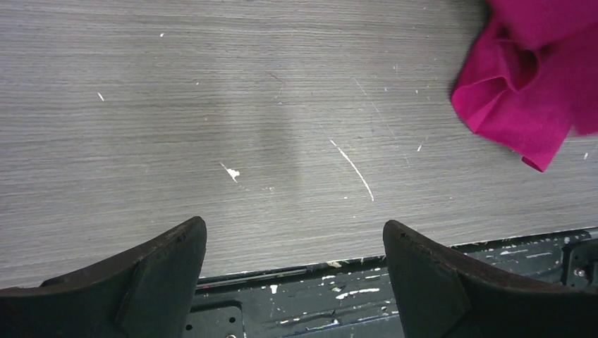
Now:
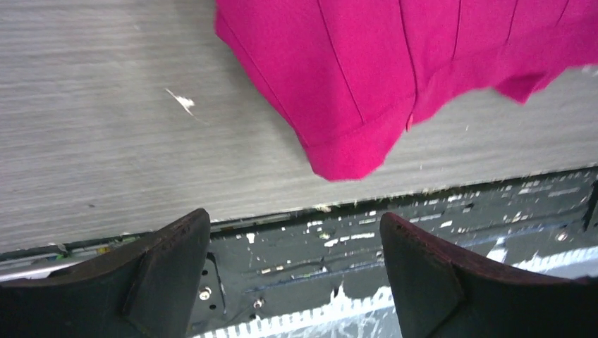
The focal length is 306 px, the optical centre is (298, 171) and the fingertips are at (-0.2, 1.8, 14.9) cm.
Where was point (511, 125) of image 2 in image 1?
[486, 196]
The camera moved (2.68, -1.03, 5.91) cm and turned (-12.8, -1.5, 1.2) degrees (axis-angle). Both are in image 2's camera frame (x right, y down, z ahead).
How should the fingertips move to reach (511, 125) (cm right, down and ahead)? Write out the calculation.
Same point in image 1: (486, 196)
Lens distortion: small, but there's too little parallax to triangulate reliably
Depth by eye ≈ 28.4 cm
Right of the camera ≈ 20.1 cm
Down from the camera ≈ -4.3 cm
Offset = (right, down, depth) - fingertips = (20.1, -4.3, 28.4) - (-0.2, 1.8, 14.9) = (20.3, -6.1, 13.5) cm
If I closed now, would that point be between the fingertips? no
